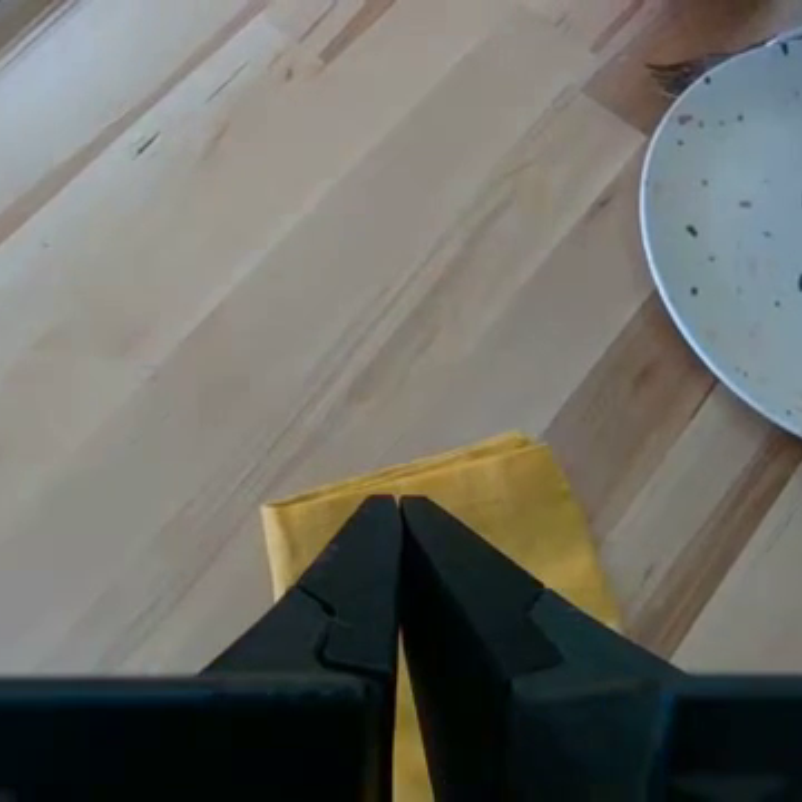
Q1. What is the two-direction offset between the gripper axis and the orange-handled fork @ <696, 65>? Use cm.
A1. You'd move 15.8 cm right and 9.3 cm up.

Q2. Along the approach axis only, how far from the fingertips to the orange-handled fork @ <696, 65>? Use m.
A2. It's 0.284 m.

